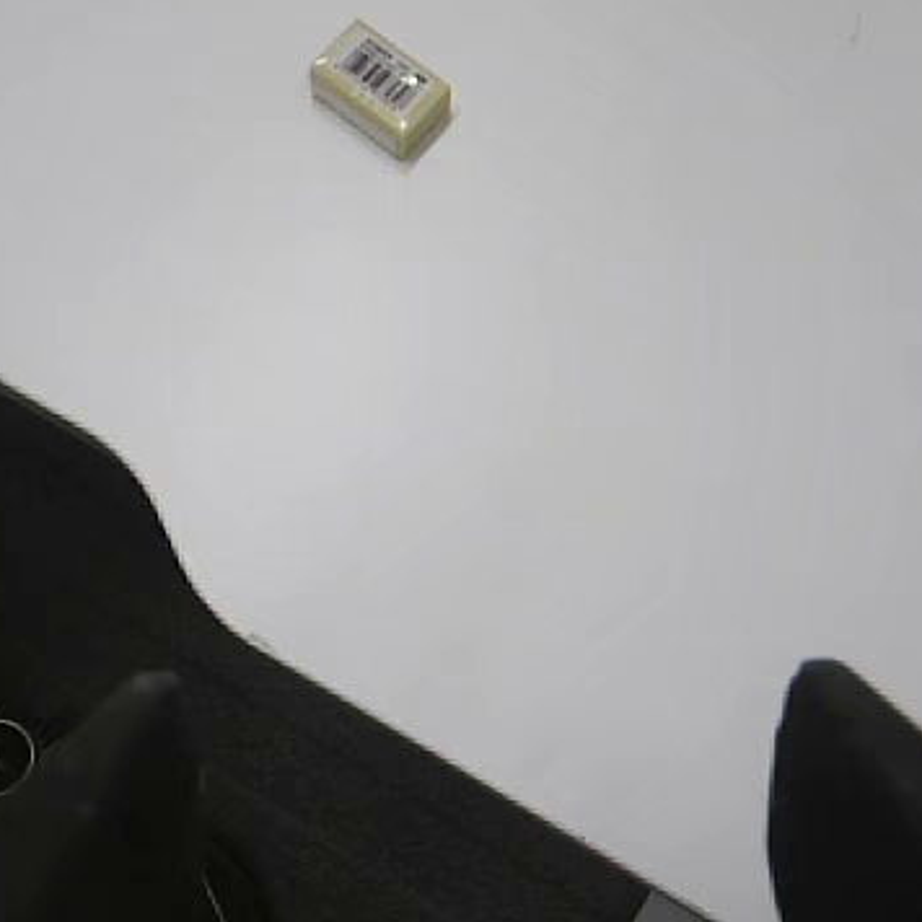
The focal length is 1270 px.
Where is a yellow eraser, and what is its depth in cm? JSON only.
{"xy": [384, 91], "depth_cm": 32.7}
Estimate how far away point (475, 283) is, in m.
0.327
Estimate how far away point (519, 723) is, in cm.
29.7
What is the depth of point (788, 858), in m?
0.117
